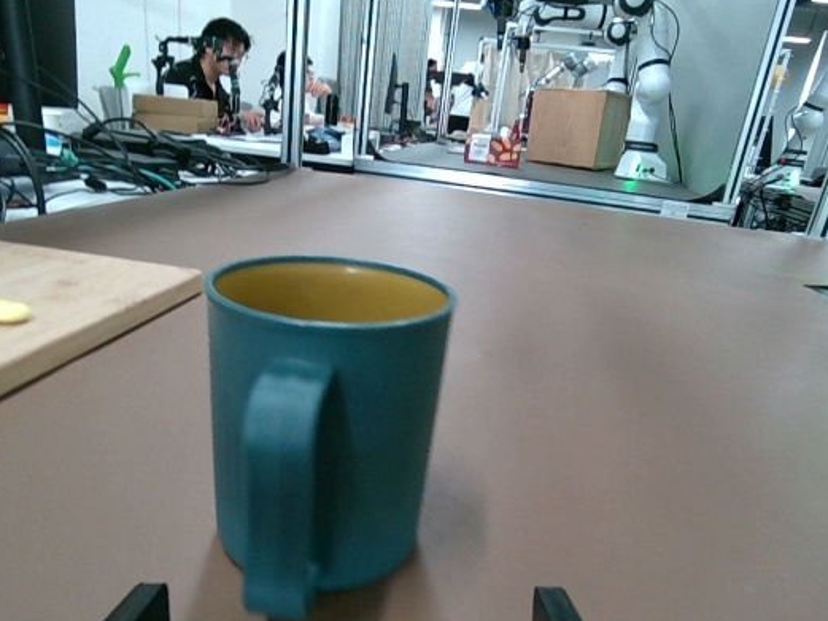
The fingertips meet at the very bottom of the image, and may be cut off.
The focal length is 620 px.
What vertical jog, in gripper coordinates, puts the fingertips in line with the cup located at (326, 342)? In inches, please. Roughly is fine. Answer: 3 inches up
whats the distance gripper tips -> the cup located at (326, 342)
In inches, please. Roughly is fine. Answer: around 3 inches
